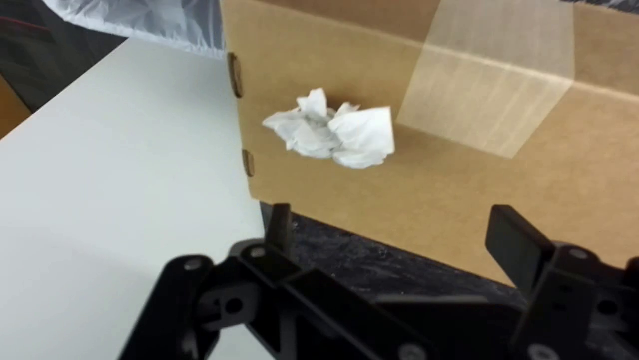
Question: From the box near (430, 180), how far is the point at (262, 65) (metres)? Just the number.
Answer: 0.142

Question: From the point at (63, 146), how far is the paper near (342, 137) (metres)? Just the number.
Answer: 0.751

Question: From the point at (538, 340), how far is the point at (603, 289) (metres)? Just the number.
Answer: 0.054

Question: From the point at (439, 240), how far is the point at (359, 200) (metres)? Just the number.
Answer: 0.079

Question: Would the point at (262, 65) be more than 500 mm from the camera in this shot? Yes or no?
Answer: No

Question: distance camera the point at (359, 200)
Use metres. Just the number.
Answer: 0.314

